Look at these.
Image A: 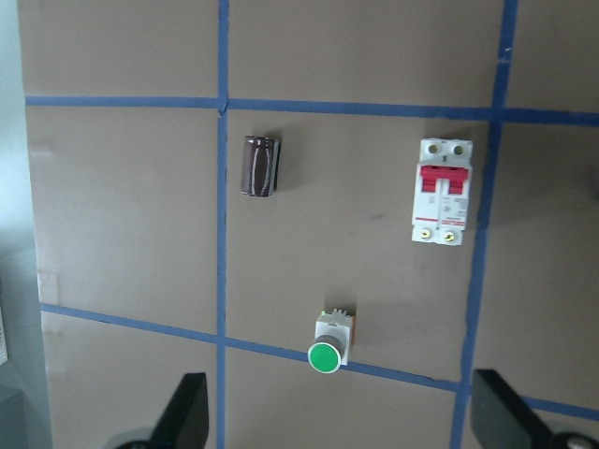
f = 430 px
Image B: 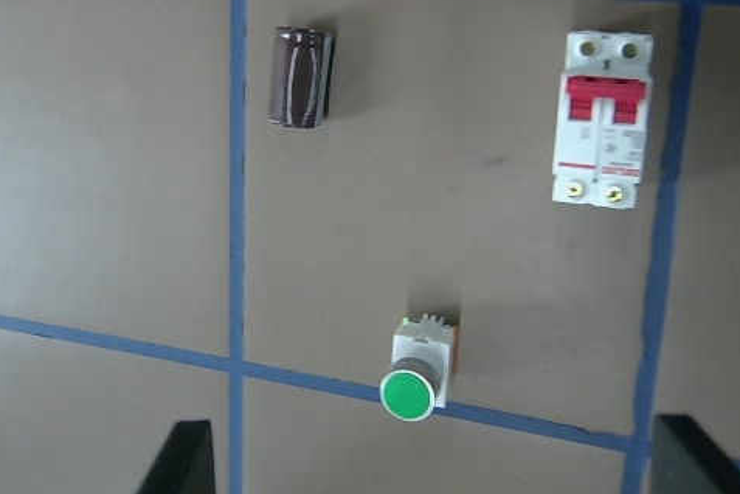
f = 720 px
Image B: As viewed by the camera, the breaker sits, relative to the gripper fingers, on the right.
